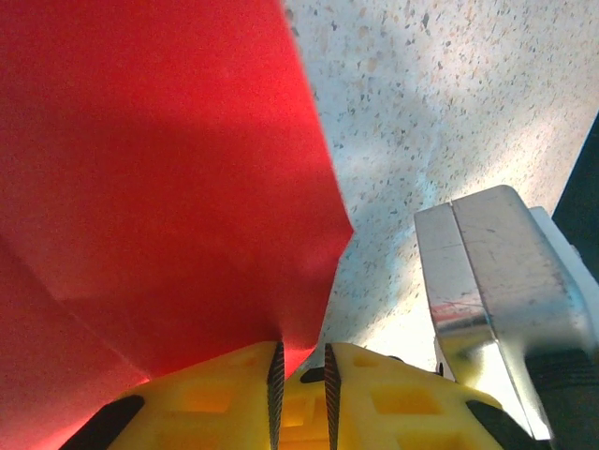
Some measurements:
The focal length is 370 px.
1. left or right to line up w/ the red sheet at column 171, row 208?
left
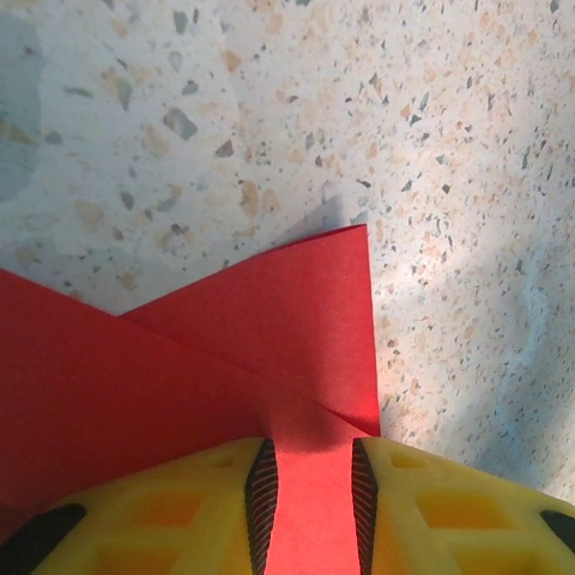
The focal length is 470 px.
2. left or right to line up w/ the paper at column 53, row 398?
left
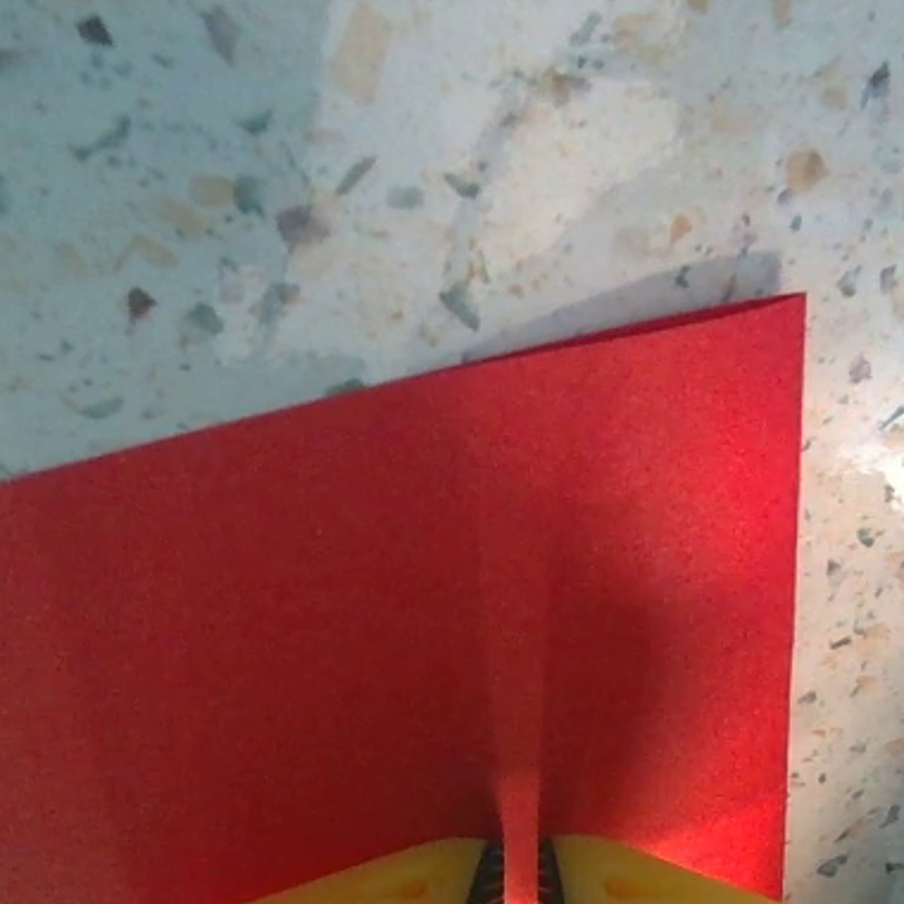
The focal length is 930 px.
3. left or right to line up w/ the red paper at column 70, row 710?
left
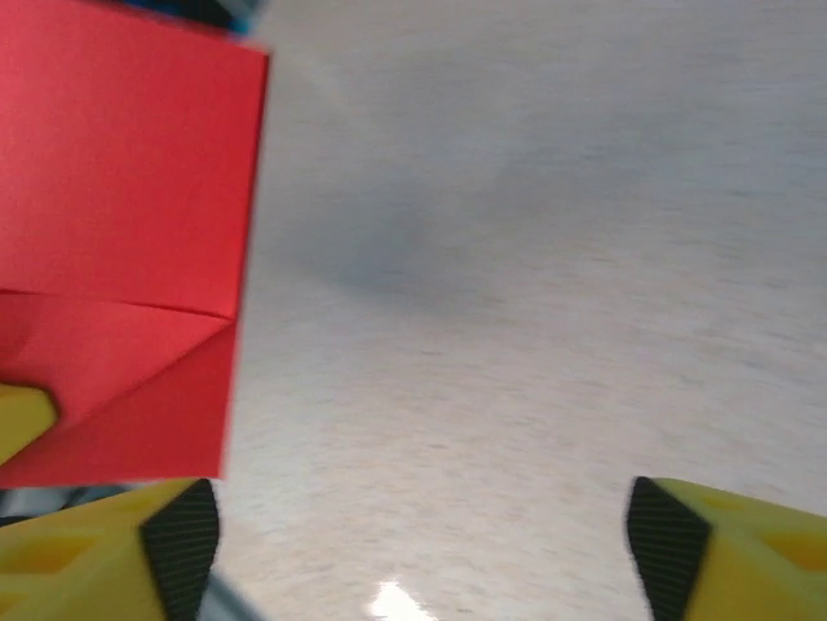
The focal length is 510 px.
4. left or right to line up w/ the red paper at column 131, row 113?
left
